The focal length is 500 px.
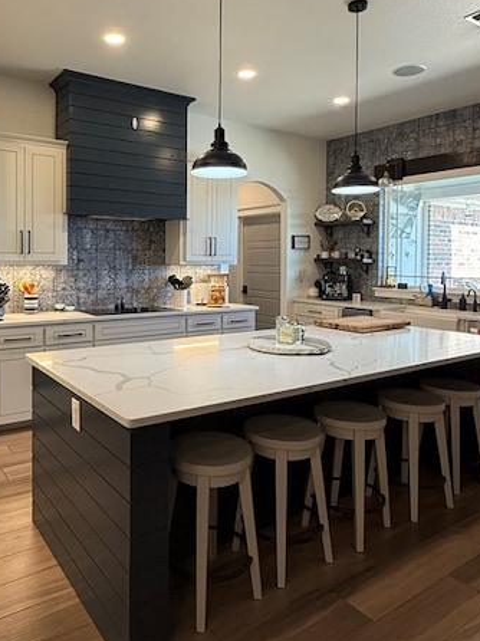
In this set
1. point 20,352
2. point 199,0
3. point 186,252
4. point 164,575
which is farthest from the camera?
point 186,252

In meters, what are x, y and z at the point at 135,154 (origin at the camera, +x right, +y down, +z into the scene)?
(-0.97, -1.53, 4.39)

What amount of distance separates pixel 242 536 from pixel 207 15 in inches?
119

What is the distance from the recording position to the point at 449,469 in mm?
3046

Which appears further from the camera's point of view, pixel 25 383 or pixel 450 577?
pixel 25 383

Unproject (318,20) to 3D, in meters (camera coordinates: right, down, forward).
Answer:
(0.50, -1.96, 3.15)

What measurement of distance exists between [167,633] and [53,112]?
4.04 meters

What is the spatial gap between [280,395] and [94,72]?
3.37m

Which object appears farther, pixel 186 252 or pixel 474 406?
pixel 186 252

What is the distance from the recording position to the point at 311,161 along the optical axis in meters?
6.37

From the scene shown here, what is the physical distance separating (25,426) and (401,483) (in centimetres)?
280

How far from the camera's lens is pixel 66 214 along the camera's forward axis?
165 inches

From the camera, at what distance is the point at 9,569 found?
7.36 feet

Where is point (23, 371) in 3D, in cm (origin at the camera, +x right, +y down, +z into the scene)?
(-171, 38, 384)

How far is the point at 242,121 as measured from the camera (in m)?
5.54

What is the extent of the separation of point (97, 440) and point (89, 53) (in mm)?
3056

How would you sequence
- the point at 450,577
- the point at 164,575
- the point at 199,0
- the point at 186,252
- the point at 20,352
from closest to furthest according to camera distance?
the point at 164,575 < the point at 450,577 < the point at 199,0 < the point at 20,352 < the point at 186,252

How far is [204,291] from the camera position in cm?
564

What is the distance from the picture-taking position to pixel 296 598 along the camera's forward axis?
2.19m

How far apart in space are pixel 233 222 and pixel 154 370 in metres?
3.38

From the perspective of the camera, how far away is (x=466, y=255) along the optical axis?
550 cm

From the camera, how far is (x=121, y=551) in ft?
5.74

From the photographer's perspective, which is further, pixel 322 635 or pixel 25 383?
pixel 25 383
